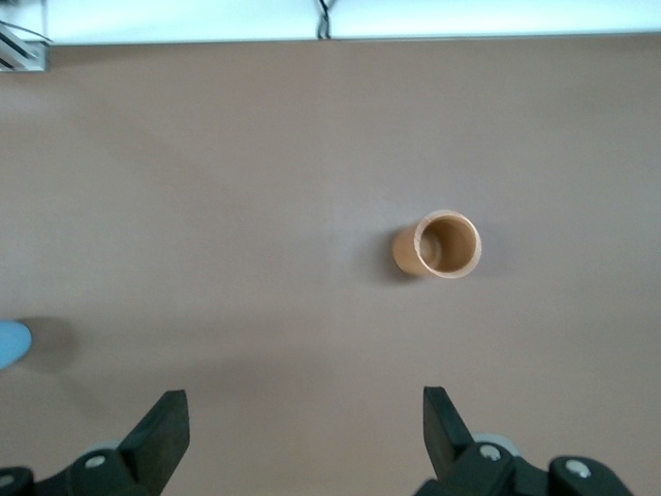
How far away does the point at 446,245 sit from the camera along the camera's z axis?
574 mm

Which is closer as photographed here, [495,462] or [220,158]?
[495,462]

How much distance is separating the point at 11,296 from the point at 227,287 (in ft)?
1.008

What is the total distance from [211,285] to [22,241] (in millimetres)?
278

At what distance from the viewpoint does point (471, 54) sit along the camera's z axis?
621mm

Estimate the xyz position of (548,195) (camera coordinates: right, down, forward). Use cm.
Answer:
(33.9, -8.5, 62.4)

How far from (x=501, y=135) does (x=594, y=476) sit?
61.2 cm

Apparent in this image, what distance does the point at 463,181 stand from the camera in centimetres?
61.6

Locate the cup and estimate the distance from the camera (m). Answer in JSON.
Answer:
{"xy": [438, 246], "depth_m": 0.594}

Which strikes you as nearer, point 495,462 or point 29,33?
point 495,462

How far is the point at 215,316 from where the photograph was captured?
1.927 feet

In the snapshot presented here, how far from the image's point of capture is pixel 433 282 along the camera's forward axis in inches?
23.98

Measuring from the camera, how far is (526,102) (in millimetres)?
625

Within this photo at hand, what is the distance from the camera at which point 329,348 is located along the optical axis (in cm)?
59.7

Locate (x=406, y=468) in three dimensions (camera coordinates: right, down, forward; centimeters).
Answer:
(11.1, 33.1, 60.0)

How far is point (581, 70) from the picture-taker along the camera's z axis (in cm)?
63.1

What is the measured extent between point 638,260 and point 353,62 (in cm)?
54.8

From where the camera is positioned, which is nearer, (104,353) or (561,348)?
(104,353)
